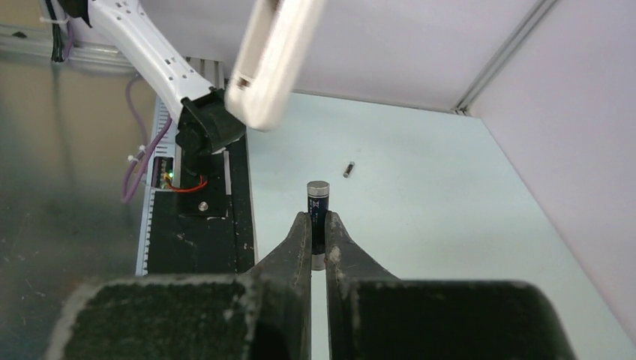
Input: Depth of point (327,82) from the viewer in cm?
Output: 84.3 cm
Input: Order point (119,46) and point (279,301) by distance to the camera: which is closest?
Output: point (279,301)
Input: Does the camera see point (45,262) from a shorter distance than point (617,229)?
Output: yes
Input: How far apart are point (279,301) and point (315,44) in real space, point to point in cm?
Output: 78.8 cm
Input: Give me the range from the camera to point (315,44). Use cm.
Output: 75.2 cm
